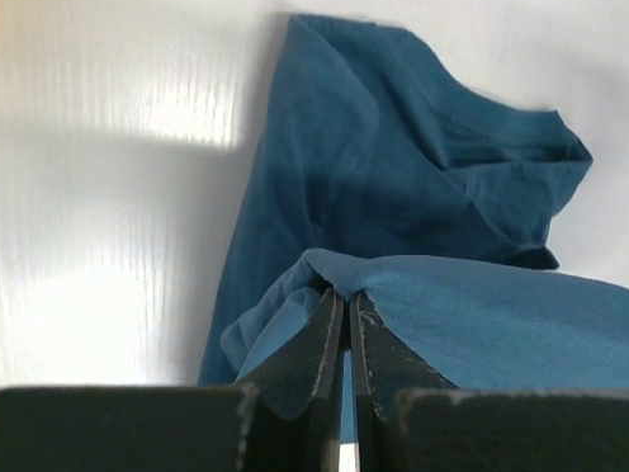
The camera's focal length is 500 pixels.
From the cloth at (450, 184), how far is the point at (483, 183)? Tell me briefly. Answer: Going straight from the cloth at (450, 184) to the point at (483, 183) covers 3.1 cm.
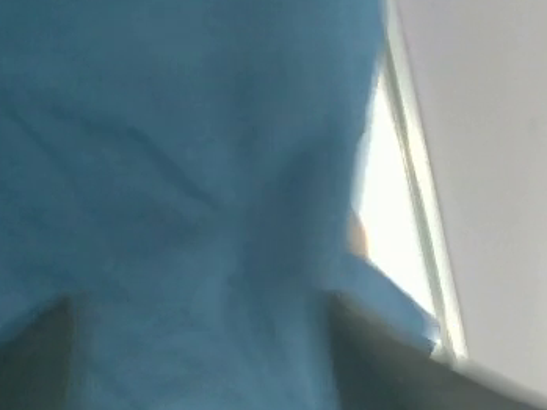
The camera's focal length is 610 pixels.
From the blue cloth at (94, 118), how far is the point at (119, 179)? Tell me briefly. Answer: Going straight from the blue cloth at (94, 118) to the point at (119, 179) covers 1.6 cm.
